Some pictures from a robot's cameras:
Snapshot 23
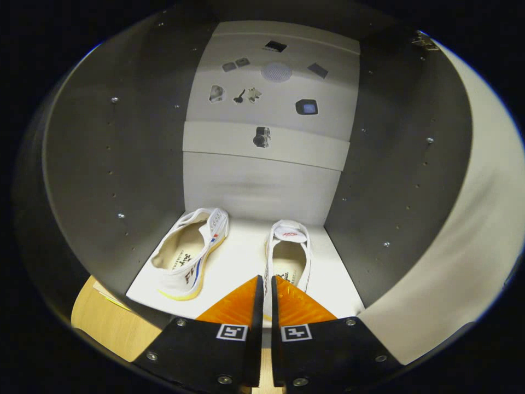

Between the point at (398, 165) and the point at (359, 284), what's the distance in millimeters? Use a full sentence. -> The Euclidean distance from the point at (398, 165) to the point at (359, 284) measures 221 mm.
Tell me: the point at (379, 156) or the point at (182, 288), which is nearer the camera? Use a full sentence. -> Looking at the point at (379, 156) and the point at (182, 288), the camera sits closer to the point at (182, 288).
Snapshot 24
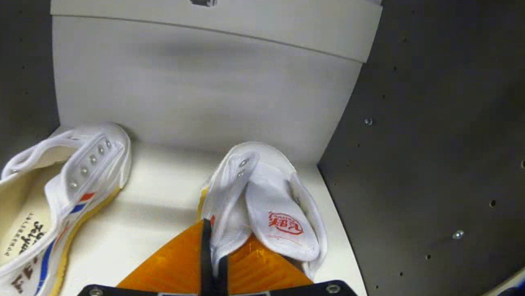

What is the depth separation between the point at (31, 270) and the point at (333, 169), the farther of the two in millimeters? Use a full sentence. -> From the camera, the point at (333, 169) is more distant than the point at (31, 270) by 210 mm.
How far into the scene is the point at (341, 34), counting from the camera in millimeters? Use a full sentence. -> The estimated depth of the point at (341, 34) from the camera is 249 mm.
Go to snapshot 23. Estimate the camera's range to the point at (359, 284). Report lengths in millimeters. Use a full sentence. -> The camera is separated from the point at (359, 284) by 230 mm.
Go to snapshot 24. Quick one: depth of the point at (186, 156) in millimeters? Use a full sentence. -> As far as I can tell, the point at (186, 156) is 315 mm from the camera.
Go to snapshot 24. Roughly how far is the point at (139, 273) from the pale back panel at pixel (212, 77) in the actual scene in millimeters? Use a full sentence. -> As the crow flies, the point at (139, 273) to the pale back panel at pixel (212, 77) is 229 mm.
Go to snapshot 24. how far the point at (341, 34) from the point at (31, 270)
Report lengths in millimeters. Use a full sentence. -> The point at (341, 34) and the point at (31, 270) are 352 mm apart.
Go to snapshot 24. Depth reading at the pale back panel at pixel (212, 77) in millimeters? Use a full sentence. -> As far as I can tell, the pale back panel at pixel (212, 77) is 266 mm from the camera.
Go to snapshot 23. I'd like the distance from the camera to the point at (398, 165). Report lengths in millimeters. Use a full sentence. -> Relative to the camera, the point at (398, 165) sits at a depth of 189 mm.
